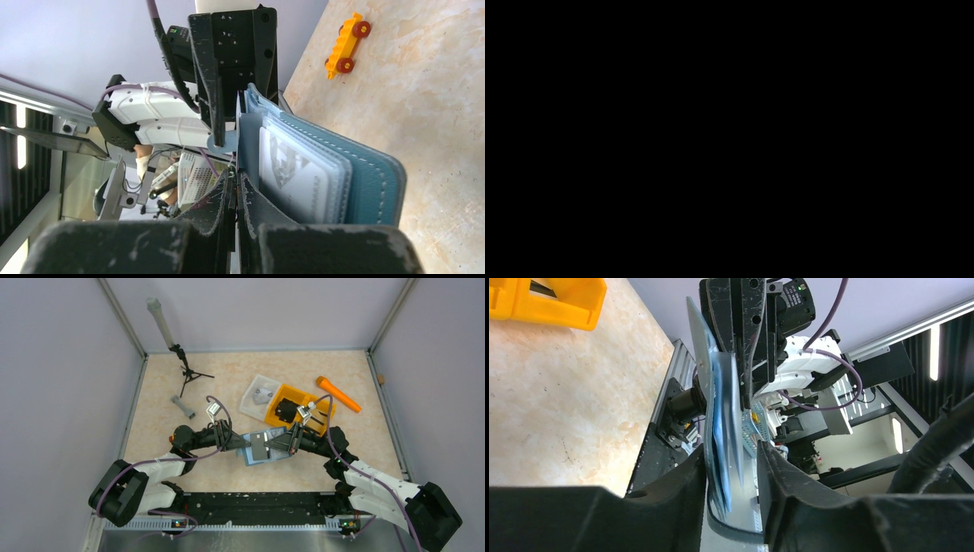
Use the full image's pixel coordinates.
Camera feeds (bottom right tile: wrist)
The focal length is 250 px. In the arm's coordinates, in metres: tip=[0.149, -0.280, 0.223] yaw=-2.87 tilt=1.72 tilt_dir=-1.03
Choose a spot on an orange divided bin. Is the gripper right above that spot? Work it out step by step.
Orange divided bin: pixel (557, 303)
Spot straight below the gripper: (512, 543)
Error right in the picture: about -0.151 m (measured in the arm's xy plane; from this camera angle, the point appears right of the landing spot)
Error up in the picture: about 0.198 m
Picture right, in the arm's axes = (cos(yaw), sin(yaw)) = (cos(-2.87), sin(-2.87)) = (-0.963, -0.268)
Picture up, in the arm's axes = (-sin(yaw), cos(yaw)) = (0.268, -0.963)
Move = error right * picture right + error up * picture up = -0.151 * (-0.963, -0.268) + 0.198 * (0.268, -0.963) = (0.198, -0.150) m
New position = tip + move = (0.149, -0.280) + (0.198, -0.150) = (0.347, -0.430) m
Length of the move = sqrt(0.198^2 + (-0.150)^2) = 0.248 m
Lined up (within 0.02 m)? 0.248 >= 0.02, so no
